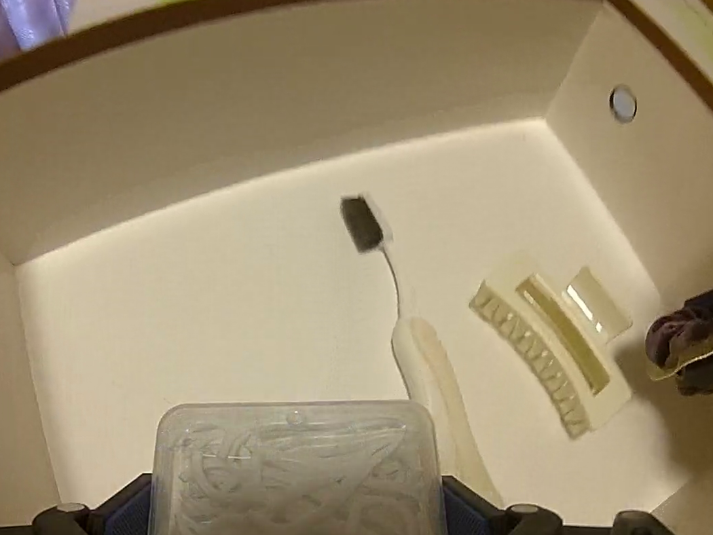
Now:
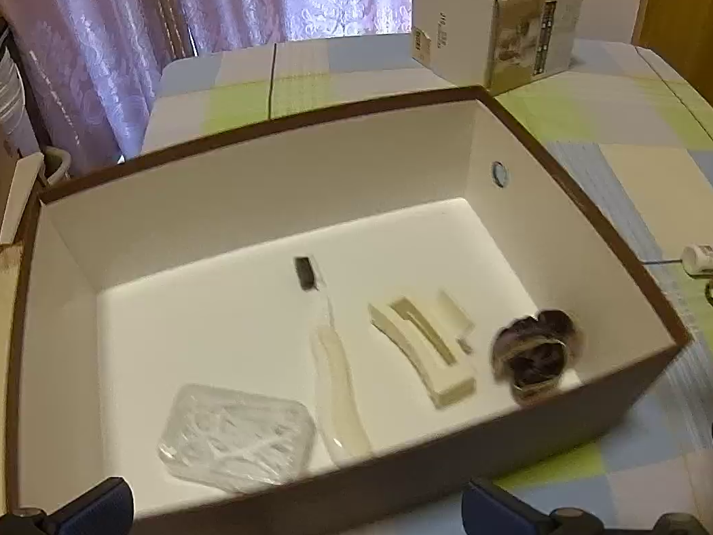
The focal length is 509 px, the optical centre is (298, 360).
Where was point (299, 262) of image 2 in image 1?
[350, 205]
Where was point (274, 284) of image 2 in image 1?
[312, 240]
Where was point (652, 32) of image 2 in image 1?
out of view
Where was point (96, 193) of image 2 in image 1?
[7, 102]
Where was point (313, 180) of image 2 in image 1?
[377, 79]
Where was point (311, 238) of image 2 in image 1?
[355, 165]
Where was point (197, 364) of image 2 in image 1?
[207, 390]
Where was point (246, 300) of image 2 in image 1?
[270, 269]
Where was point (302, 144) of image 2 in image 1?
[380, 19]
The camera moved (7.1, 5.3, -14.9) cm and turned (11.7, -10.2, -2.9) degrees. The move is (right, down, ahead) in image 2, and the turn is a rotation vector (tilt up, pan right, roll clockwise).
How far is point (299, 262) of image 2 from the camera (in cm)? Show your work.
In image 1: (350, 205)
Lens distortion: small
With the camera's turn undone = (350, 205) rotated by (-11.7, 10.2, 2.9) degrees = (446, 315)
Shift in x = 446 - 299 = 147 px
Pixels from centre = 446 - 298 = 148 px
Depth = (focal length * move right - pixels from centre * move ahead) / shift = (509 * 7.1 - 148 * (-14.9)) / 147 = (3613.9 - (-2205.2)) / 147 = 5819.1 / 147 = 39.6 cm
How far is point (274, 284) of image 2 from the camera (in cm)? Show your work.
In image 1: (312, 240)
Lens distortion: small
With the camera's turn undone = (312, 240) rotated by (-11.7, 10.2, 2.9) degrees = (406, 348)
Shift in x = 406 - 274 = 132 px
Pixels from centre = 406 - 298 = 108 px
Depth = (focal length * move right - pixels from centre * move ahead) / shift = (509 * 7.1 - 108 * (-14.9)) / 132 = (3613.9 - (-1609.2)) / 132 = 5223.1 / 132 = 39.6 cm
